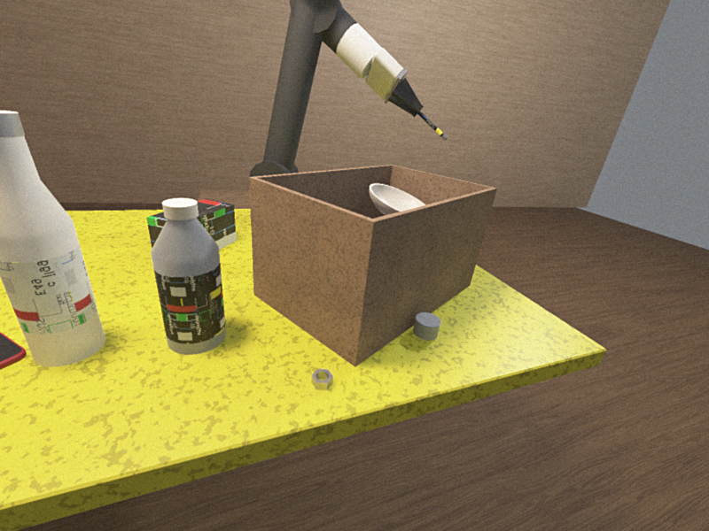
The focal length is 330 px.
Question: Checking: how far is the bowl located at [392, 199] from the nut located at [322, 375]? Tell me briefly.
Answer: 328 millimetres or so.

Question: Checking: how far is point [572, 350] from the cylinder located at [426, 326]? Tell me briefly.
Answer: 200 millimetres or so.

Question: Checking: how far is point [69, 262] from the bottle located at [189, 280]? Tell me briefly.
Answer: 105 millimetres or so.

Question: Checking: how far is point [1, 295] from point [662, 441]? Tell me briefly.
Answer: 1856 millimetres or so.

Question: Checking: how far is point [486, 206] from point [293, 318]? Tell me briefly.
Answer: 327 millimetres or so.

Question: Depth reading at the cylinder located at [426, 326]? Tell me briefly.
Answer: Approximately 420 millimetres.

